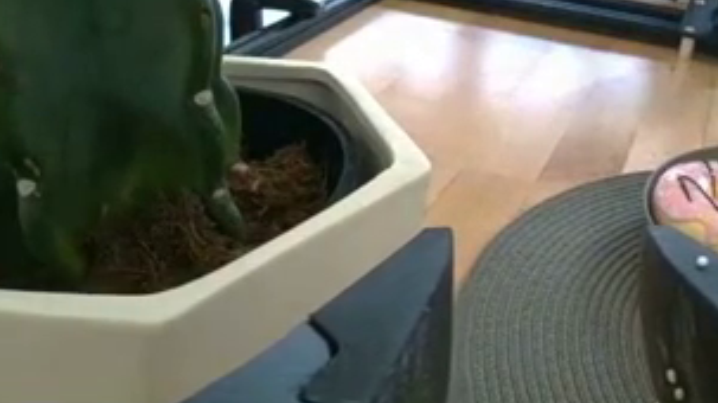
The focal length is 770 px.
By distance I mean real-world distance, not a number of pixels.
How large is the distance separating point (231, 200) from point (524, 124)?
398 mm

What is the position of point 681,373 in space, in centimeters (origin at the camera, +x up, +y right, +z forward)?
(-2.1, 3.9, 9.1)

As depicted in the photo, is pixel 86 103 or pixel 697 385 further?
pixel 86 103

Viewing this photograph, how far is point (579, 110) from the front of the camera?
559mm

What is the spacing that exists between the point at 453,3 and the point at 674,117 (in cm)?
32.9

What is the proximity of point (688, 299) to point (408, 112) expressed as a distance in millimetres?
468

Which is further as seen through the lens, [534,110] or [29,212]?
[534,110]

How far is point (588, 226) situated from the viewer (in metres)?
0.41

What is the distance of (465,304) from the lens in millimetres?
348

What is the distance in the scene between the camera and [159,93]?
0.503 ft

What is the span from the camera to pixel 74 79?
14.8cm

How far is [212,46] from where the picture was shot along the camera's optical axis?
14.9 cm

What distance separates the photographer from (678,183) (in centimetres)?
39.3

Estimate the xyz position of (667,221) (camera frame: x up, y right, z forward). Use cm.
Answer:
(-1.1, 16.0, 38.4)

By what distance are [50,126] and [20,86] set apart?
10mm

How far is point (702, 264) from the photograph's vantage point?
0.286 ft

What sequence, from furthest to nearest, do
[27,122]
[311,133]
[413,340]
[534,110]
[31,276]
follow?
[534,110] > [311,133] > [31,276] > [27,122] > [413,340]

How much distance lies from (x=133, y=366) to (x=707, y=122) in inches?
20.36

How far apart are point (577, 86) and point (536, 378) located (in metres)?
0.36

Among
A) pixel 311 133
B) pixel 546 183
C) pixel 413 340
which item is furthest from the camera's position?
pixel 546 183

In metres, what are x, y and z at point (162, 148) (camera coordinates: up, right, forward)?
(0.011, -0.039, 0.161)

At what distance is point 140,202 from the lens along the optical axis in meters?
0.17
